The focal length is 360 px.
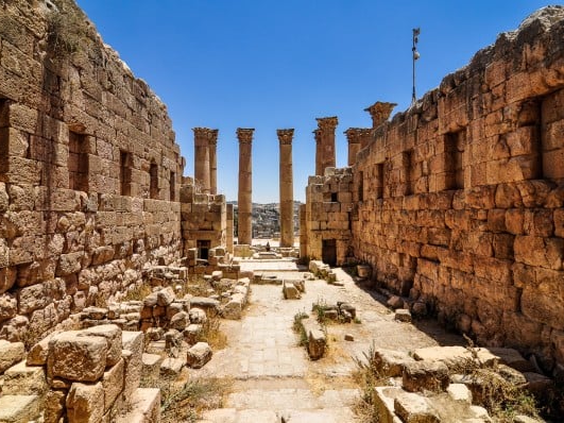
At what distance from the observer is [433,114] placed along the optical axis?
7940 millimetres

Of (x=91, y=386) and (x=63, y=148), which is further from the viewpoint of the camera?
(x=63, y=148)

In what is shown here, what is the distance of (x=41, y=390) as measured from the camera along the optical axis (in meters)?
3.10

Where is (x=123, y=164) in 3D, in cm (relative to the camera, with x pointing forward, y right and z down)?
(871, -388, -116)

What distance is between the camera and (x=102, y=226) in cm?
717

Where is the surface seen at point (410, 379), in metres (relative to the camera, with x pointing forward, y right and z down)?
(4.05, 1.43, 1.87)

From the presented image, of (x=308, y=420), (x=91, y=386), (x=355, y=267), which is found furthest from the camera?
(x=355, y=267)

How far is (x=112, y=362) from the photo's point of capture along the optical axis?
3230 millimetres

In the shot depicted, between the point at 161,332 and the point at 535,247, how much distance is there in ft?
19.5

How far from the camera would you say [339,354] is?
5903mm

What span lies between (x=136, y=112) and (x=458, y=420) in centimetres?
901

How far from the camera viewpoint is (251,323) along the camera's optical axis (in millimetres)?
7623

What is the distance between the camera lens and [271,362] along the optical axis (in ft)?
18.4

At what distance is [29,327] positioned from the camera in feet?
16.3

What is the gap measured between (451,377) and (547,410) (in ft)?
3.04

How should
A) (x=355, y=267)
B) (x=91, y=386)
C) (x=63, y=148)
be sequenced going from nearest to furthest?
(x=91, y=386)
(x=63, y=148)
(x=355, y=267)

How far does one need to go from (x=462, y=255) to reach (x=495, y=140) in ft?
7.01

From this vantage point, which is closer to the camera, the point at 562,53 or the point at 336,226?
the point at 562,53

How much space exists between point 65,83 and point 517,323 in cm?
796

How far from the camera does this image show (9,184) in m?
4.68

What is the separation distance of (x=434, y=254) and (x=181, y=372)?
223 inches

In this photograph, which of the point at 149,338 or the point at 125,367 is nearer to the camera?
the point at 125,367

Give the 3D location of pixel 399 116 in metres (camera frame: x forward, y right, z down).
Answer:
(10.01, 3.23, -2.61)
